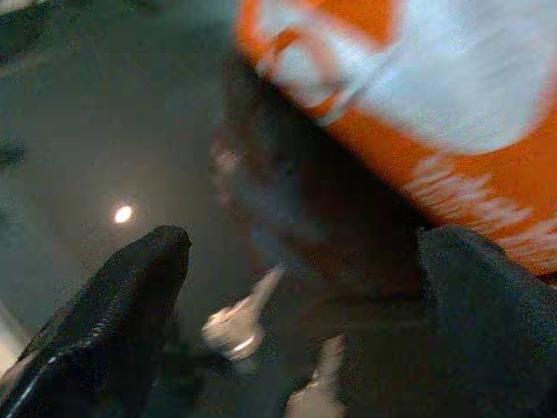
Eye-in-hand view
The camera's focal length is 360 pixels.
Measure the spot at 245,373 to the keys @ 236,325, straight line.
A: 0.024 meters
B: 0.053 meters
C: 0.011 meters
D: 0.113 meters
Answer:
A
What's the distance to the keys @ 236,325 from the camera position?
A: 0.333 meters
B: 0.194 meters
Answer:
B
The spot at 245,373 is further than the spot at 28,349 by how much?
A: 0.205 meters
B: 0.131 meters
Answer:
B
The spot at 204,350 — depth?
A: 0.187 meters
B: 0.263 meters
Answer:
A
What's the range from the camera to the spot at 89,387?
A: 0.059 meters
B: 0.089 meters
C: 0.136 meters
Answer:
A
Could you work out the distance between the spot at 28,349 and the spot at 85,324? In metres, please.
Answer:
0.009 meters
